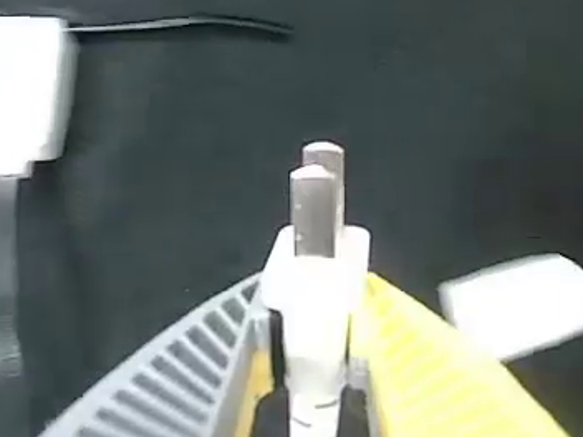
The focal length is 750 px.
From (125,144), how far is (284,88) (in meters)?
0.066

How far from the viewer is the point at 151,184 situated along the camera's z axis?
294 mm

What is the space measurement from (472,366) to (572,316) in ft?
0.721

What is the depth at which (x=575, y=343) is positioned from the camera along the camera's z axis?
0.311m

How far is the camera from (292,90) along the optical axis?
30.1cm

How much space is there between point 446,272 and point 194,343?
0.208 m

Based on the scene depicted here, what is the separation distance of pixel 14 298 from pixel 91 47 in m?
0.100

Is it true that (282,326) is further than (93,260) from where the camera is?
No

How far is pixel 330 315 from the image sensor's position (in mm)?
121

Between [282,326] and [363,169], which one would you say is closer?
[282,326]

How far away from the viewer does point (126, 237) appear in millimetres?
292

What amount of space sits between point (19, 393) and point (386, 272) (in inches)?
5.70

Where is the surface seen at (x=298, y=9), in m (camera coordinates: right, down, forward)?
(0.003, -0.086, 0.303)

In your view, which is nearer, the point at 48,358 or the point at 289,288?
the point at 289,288

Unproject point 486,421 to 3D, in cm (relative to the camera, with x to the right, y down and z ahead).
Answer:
(2.5, 2.6, 9.5)

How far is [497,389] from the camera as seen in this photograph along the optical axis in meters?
0.101

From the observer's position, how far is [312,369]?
0.127m

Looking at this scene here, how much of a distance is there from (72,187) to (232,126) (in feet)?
0.214

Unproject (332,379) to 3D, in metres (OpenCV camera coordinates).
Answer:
(0.007, 0.027, 0.128)

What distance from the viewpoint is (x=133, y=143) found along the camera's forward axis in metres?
0.294

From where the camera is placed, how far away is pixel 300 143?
11.84 inches
